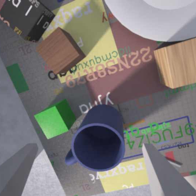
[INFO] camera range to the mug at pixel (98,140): 0.25m
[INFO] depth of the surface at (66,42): 0.19m
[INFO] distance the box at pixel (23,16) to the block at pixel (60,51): 0.07m
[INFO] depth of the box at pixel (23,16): 0.20m
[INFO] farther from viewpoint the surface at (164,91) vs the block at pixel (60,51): the surface at (164,91)
